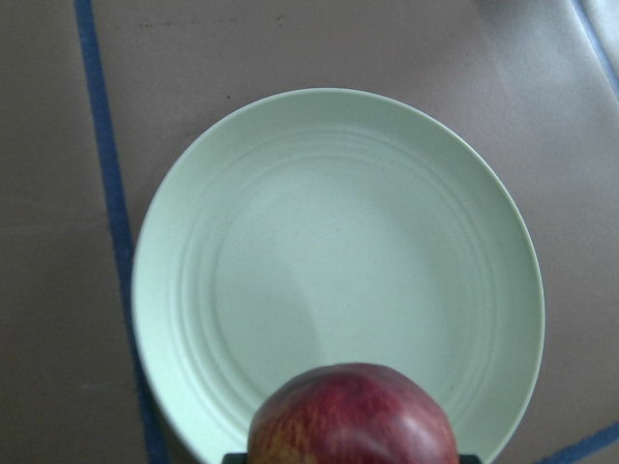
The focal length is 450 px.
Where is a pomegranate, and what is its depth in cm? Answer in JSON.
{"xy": [353, 416], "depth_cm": 12.1}
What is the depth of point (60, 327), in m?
0.23
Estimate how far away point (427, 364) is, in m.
0.26
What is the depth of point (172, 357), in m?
0.21
